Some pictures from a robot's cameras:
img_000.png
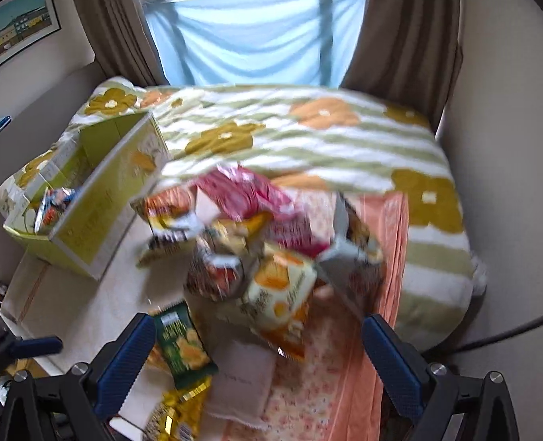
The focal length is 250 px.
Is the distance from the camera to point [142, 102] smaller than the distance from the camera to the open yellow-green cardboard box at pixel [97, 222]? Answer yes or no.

No.

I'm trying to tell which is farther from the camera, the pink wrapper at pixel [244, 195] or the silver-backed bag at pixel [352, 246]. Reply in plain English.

The more distant is the pink wrapper.

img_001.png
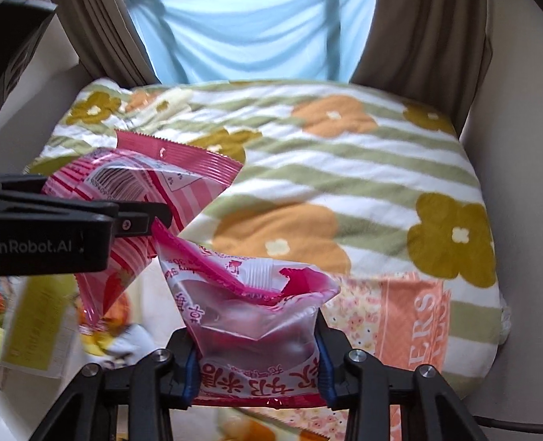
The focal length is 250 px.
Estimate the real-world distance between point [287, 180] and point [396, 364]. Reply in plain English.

0.472 m or so.

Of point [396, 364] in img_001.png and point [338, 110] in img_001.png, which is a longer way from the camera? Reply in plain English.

Probably point [338, 110] in img_001.png.

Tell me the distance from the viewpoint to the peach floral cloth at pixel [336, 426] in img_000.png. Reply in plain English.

Roughly 0.189 m from the viewpoint.

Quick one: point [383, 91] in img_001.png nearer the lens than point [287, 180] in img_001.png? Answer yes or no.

No.

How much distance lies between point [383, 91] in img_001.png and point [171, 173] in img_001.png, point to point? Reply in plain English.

Roughly 1.100 m.

